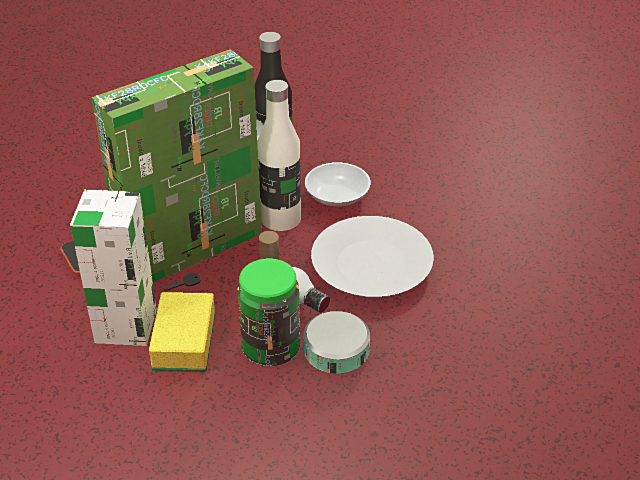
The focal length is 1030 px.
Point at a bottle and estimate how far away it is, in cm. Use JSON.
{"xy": [279, 163], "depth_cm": 144.3}
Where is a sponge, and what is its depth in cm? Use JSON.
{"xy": [182, 332], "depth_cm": 131.0}
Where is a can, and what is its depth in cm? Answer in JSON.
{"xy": [336, 342], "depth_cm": 130.2}
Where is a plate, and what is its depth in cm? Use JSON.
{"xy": [372, 256], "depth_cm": 147.3}
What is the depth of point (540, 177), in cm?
162.1
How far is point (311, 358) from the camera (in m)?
1.307
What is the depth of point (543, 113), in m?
1.758
